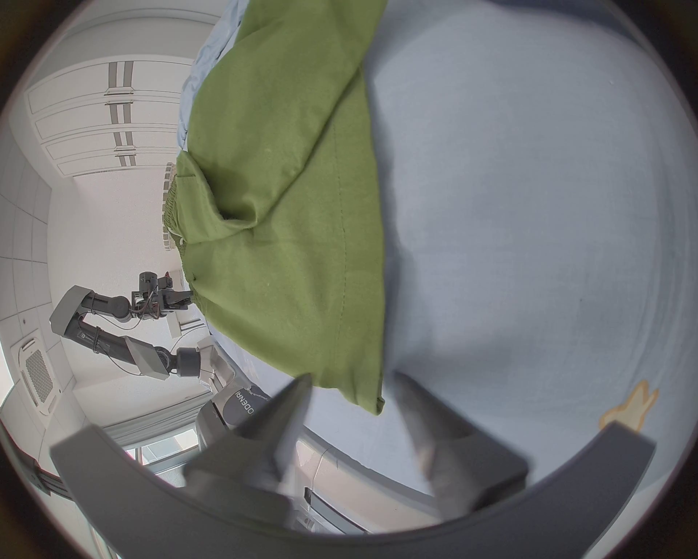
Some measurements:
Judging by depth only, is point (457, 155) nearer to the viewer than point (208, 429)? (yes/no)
yes
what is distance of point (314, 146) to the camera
around 10.2 cm
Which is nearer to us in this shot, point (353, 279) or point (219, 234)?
point (353, 279)
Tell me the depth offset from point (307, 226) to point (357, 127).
around -4.3 cm
